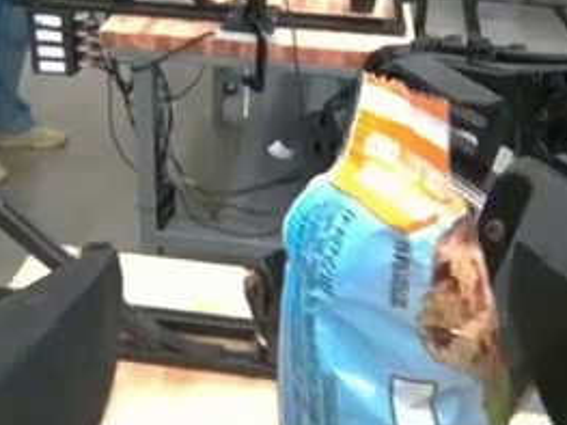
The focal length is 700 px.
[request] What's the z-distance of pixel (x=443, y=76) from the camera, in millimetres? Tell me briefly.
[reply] Measured from the camera, pixel (x=443, y=76) is 190 millimetres away.
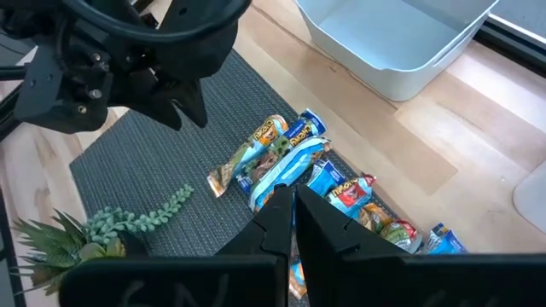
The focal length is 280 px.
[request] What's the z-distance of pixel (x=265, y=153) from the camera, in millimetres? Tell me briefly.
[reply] Measured from the camera, pixel (x=265, y=153) is 361 millimetres away.
